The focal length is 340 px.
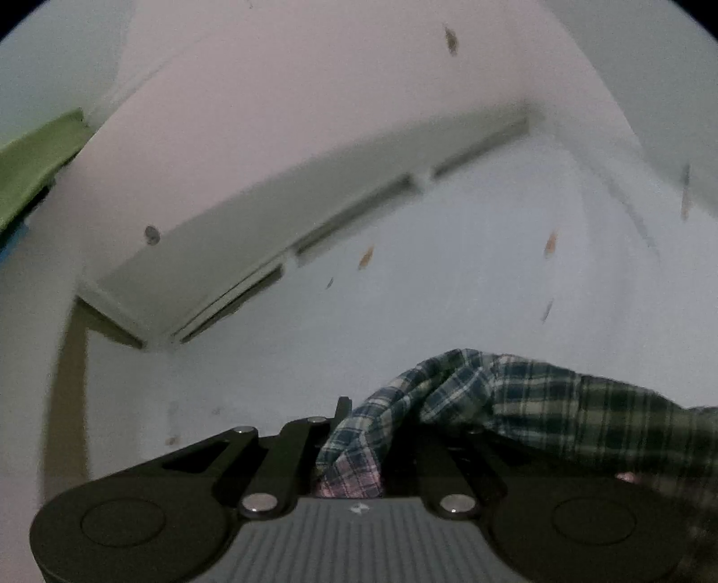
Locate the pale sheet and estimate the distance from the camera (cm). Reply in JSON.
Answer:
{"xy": [448, 292], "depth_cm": 69.4}

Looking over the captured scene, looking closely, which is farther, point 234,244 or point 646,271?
point 234,244

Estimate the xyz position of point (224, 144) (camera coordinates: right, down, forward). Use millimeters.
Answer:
(-372, -474, 764)

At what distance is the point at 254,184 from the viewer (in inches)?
34.17

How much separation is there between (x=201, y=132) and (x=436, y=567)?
0.969 meters

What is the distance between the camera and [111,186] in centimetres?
69.7

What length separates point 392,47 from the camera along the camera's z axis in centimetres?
72.0

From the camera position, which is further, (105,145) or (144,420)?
(144,420)

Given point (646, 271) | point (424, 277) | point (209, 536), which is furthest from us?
point (424, 277)

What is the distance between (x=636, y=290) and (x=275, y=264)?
0.969m

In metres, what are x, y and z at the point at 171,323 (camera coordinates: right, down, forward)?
(-0.657, 0.016, 1.030)

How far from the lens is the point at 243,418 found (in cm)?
74.3

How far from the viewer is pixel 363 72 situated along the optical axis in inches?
29.67

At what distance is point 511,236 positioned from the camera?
0.699 m

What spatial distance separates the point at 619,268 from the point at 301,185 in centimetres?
85.3

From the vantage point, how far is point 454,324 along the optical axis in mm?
644

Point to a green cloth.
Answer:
(35, 157)

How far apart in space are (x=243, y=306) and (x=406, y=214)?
0.550 metres

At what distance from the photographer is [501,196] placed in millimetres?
783
